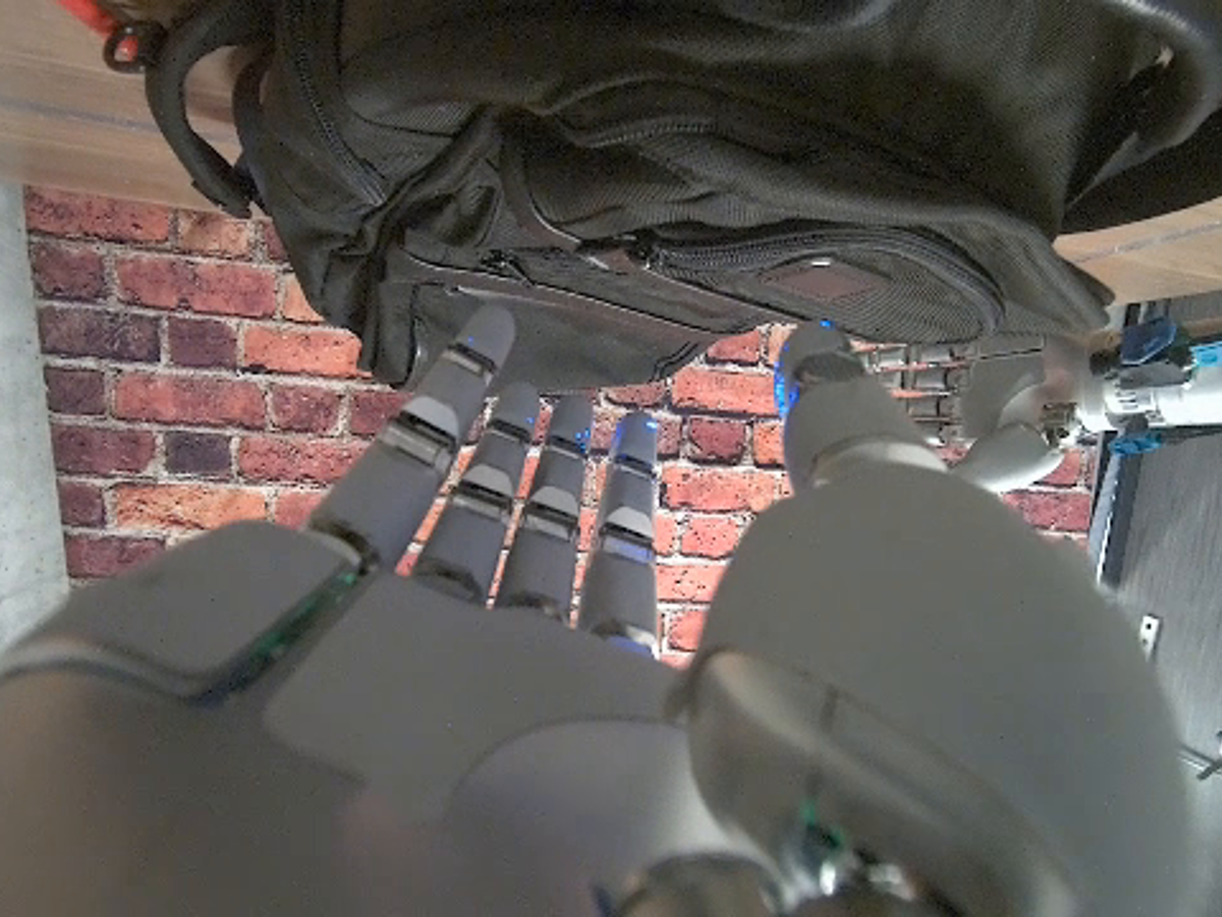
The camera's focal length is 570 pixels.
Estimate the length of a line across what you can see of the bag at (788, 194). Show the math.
Actual size ≈ 61.9 cm
Edges: (207, 194), (1210, 194)
Size in pixels = 1210 - 207 = 1003 px
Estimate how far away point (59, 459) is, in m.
0.753
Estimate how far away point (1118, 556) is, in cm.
178.9
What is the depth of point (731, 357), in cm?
85.4
